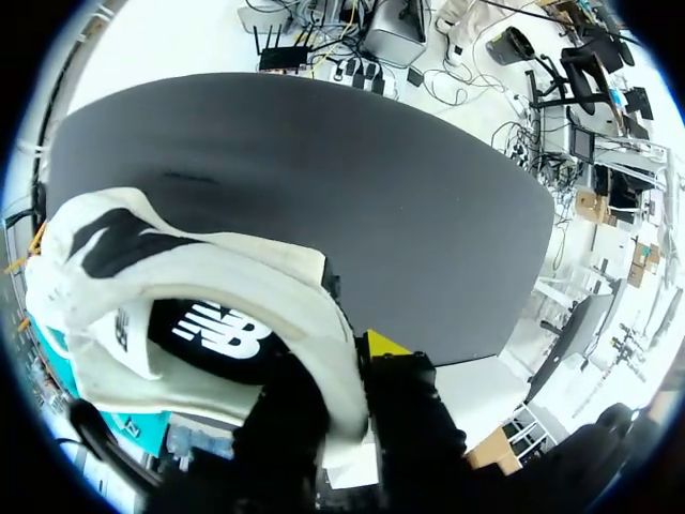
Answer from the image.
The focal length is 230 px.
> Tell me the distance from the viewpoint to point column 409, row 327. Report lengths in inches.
About 13in
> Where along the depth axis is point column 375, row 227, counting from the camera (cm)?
About 27cm
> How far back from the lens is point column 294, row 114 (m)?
About 0.22m
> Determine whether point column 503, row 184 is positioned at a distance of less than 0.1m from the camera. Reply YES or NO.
NO
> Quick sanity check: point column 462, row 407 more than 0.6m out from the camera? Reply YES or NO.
NO
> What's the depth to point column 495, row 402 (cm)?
About 27cm
